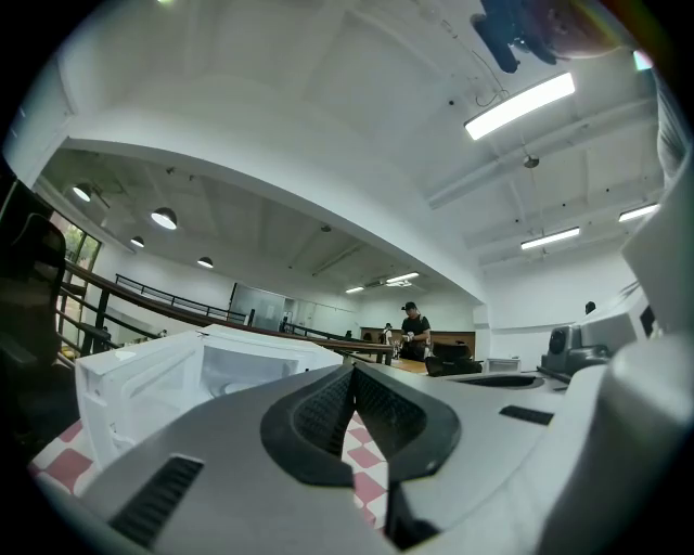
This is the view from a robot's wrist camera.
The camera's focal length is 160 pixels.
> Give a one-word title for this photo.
Gripper
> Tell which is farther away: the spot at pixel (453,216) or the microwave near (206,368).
The spot at pixel (453,216).
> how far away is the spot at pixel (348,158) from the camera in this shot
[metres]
1.83 m.
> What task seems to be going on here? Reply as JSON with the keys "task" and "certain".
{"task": "using a gripper near an open white box-shaped appliance", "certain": false}
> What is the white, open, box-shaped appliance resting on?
It is resting on a surface with a red and white checked covering.
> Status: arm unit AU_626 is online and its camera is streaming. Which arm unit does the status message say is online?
AU_626
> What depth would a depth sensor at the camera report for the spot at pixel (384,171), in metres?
2.15 m.
